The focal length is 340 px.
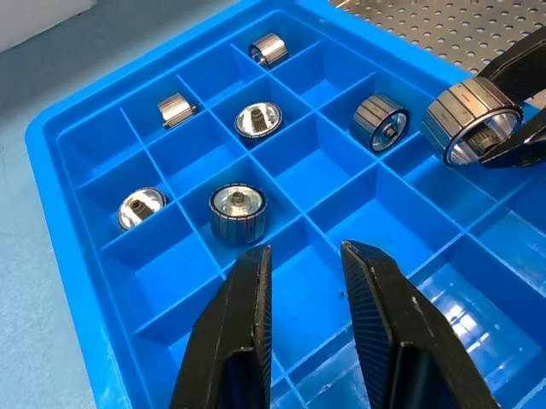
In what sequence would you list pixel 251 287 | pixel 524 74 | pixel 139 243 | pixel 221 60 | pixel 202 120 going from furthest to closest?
pixel 221 60 → pixel 202 120 → pixel 139 243 → pixel 524 74 → pixel 251 287

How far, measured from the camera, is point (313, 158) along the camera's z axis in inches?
9.19

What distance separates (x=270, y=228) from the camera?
209mm

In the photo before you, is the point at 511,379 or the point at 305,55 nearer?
the point at 511,379

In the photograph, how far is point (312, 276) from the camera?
19.0 cm

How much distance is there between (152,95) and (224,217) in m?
0.133

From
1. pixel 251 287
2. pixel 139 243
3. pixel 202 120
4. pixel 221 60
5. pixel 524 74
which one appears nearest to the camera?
pixel 251 287

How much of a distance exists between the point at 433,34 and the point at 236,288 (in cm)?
32.3

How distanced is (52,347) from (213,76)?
0.740 ft

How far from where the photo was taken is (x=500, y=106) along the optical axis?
134 millimetres

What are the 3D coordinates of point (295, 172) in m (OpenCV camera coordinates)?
(0.016, -0.025, 0.231)

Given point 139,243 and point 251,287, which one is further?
point 139,243

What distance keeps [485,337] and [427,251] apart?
4.9 cm

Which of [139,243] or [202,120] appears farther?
[202,120]

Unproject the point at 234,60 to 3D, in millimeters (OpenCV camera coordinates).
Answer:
(-32, -122, 274)

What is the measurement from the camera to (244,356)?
0.204ft

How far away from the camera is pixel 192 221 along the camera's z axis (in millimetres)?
199

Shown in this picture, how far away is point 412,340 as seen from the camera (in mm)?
61

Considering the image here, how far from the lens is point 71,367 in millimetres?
199

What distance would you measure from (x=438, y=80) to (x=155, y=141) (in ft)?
0.584

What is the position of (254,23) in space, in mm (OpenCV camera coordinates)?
(-15, -149, 265)

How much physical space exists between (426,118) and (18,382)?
0.274 meters

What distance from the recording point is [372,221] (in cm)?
20.0
